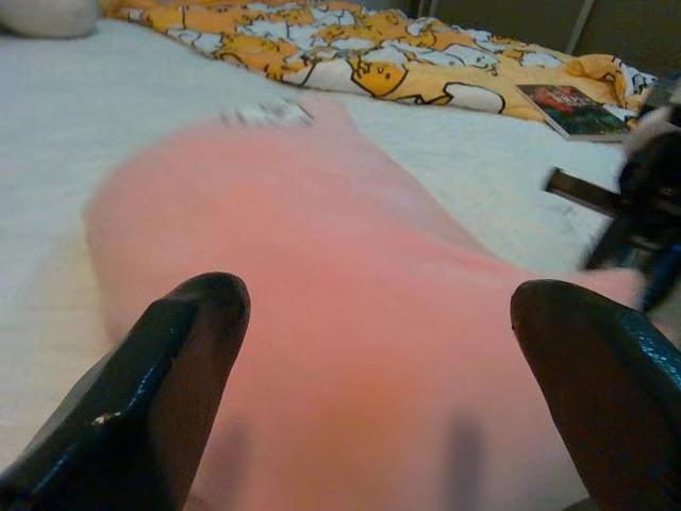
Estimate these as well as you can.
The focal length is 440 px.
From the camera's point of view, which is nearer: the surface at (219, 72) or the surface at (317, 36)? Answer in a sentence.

Of the surface at (219, 72) and the surface at (317, 36), the lower depth value goes to the surface at (219, 72).

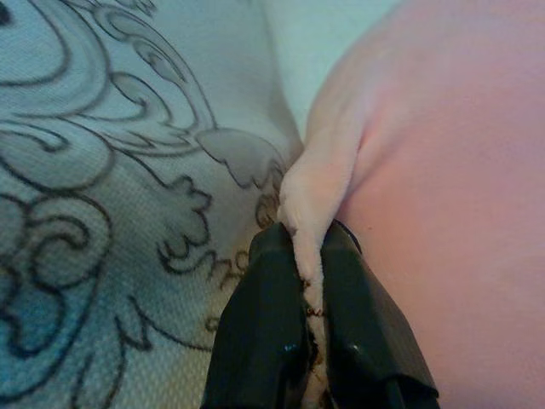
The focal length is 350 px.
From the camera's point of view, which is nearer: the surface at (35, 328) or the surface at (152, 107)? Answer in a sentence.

Of the surface at (35, 328) and the surface at (152, 107), the lower depth value goes to the surface at (35, 328).

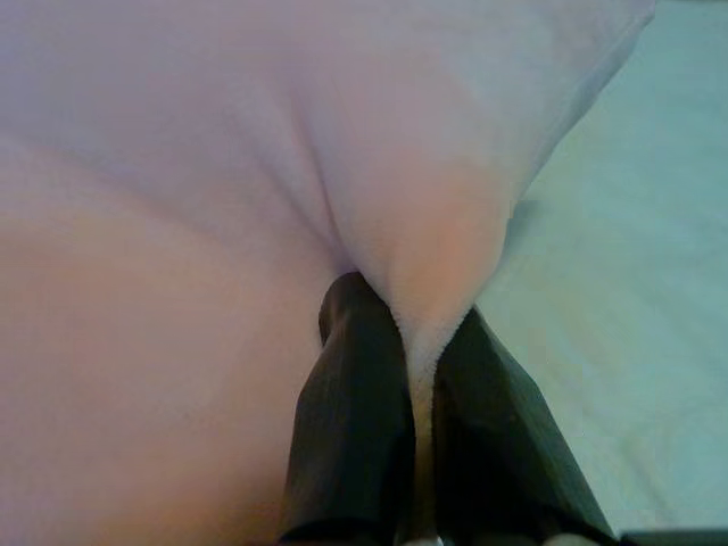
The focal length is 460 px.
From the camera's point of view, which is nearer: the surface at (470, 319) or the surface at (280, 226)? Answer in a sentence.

Of the surface at (470, 319) and the surface at (280, 226), the lower depth value goes to the surface at (470, 319).

